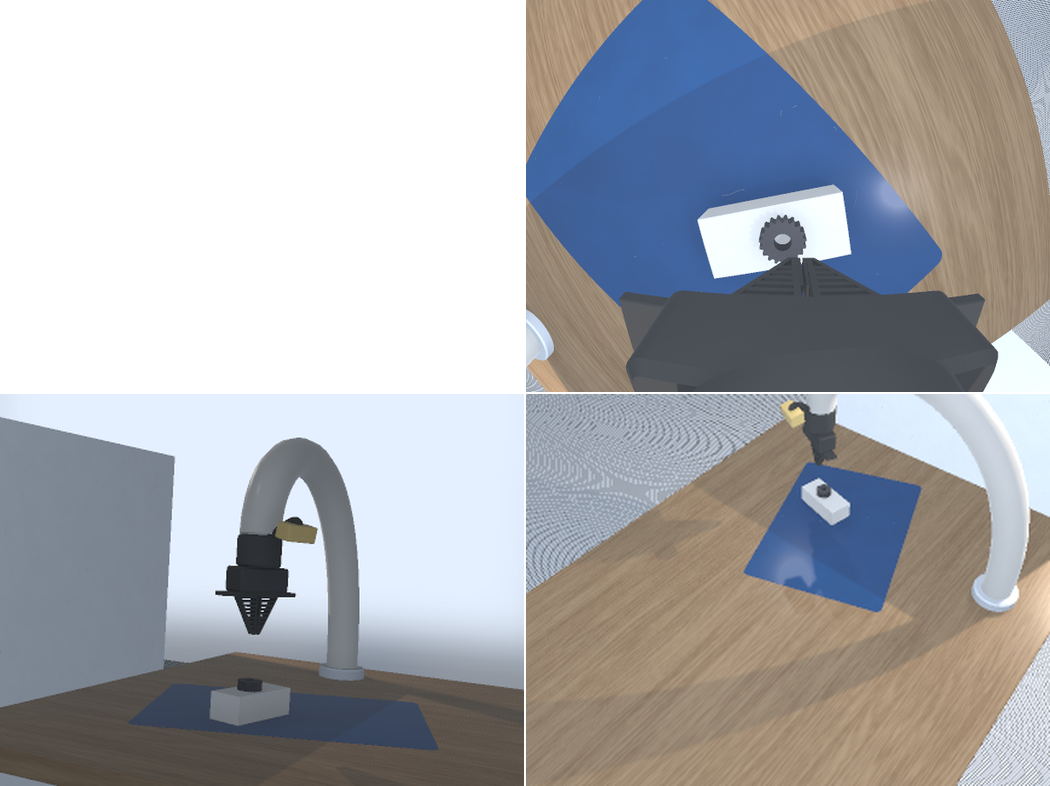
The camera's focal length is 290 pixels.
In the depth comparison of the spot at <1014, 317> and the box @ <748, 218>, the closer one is the box @ <748, 218>.
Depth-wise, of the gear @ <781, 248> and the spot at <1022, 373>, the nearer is the gear @ <781, 248>.
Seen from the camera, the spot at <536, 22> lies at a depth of 0.22 m.
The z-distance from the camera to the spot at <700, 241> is 0.27 m.
